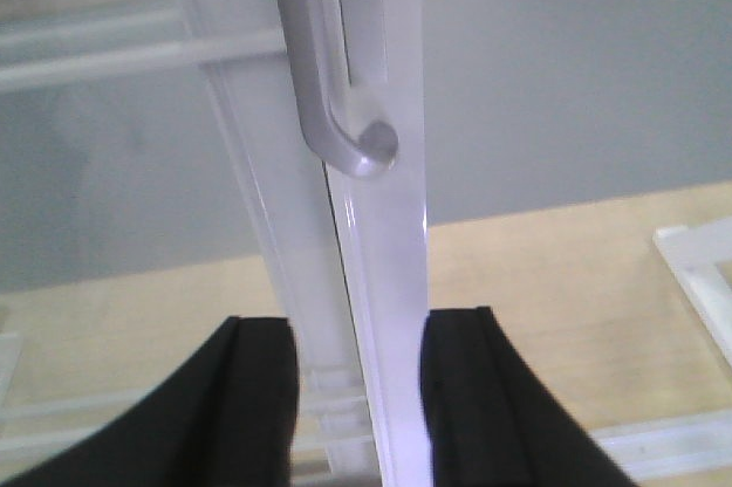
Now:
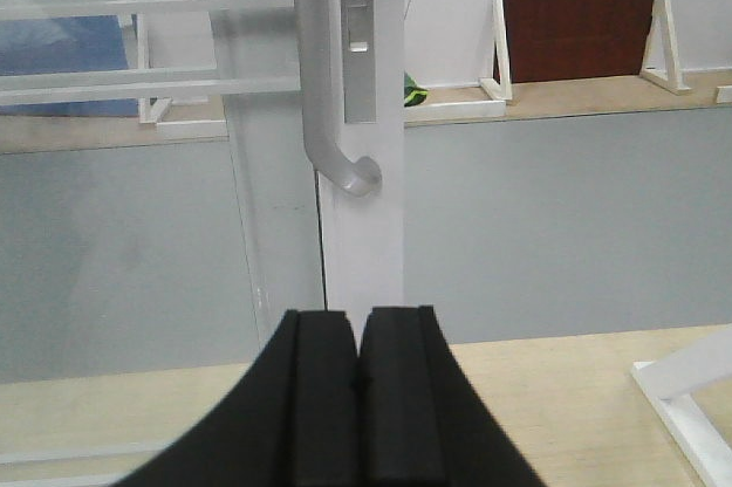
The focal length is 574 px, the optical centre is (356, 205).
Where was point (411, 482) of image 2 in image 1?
on the gripper
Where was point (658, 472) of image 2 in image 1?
[676, 341]
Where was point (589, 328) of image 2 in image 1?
[610, 190]
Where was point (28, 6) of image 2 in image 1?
out of view
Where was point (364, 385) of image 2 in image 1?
on the gripper
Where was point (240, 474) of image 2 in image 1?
on the gripper
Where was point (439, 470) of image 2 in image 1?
on the gripper
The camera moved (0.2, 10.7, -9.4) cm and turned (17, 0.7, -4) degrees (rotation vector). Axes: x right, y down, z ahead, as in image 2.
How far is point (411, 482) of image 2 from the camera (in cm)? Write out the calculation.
Same point in image 1: it moves with the camera, so can't triangulate
Estimated depth ≈ 7.0 cm
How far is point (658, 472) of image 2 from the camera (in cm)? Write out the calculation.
Same point in image 1: (676, 341)
Lens distortion: small
Without the rotation = (676, 341) rotated by (-17, -0.7, 4) degrees = (691, 565)
Parallax in y = 565 - 472 = 93 px
Pixels from centre = 565 - 205 = 360 px
Depth = (focal length · move down - pixels from centre · move ahead) / parallax = (574 · 10.7 - 360 · (-9.4)) / 93 = (6141.8 - (-3384)) / 93 = 9525.8 / 93 = 102.4 cm
